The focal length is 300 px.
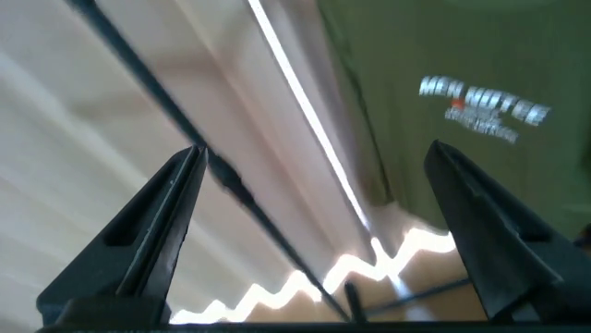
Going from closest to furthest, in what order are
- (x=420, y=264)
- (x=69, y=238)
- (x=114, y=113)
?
(x=114, y=113), (x=69, y=238), (x=420, y=264)

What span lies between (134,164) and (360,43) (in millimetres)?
502

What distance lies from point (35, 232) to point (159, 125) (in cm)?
46.7

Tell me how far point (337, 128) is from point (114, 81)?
1.402 feet

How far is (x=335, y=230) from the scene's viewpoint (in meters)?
0.927

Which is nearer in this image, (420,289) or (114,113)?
(114,113)

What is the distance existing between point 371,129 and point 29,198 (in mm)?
742

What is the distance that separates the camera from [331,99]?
0.600m

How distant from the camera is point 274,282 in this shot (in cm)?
104.6

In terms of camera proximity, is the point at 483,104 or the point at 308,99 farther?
the point at 308,99

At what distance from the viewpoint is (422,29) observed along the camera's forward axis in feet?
1.188

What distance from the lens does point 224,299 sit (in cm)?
109.0

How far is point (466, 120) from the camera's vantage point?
0.394 meters

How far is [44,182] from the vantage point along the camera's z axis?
24.38 inches

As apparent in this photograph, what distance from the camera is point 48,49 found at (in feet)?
1.472

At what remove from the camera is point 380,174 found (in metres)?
0.666

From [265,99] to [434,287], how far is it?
2.643 feet

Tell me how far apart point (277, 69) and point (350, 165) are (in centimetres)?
29.5

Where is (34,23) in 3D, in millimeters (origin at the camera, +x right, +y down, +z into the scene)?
(-370, -206, 424)

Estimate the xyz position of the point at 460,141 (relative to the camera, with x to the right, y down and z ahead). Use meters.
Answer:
(0.237, -0.037, 0.419)

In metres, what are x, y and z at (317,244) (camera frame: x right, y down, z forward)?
(0.078, 0.247, 0.949)

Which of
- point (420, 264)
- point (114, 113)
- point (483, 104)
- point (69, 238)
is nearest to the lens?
point (483, 104)

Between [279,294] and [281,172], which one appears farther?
[279,294]
